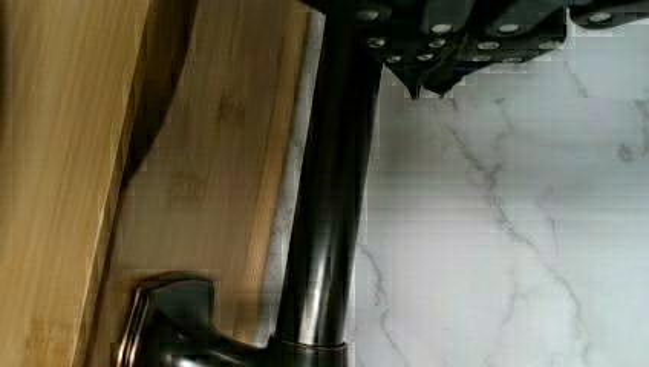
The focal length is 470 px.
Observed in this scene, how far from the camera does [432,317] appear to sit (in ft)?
0.656

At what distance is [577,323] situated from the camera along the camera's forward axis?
188 millimetres

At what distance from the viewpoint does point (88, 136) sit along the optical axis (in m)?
0.116

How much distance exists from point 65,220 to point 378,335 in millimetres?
136

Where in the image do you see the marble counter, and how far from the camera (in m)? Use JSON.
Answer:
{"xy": [521, 245], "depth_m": 0.197}

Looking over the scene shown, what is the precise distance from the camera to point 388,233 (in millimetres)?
210

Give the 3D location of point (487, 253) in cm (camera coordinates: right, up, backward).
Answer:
(6.6, -3.1, -19.9)

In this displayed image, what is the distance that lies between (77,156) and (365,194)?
126 millimetres

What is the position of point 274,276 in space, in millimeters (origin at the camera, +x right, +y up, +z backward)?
(-25, -43, -207)

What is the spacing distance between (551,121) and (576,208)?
0.125 feet

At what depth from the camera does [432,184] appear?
209mm

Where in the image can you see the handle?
(329,191)

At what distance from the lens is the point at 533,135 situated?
20.3 centimetres

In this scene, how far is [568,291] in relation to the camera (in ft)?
0.626

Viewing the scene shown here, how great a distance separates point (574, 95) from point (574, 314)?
0.298 ft

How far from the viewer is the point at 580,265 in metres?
0.191
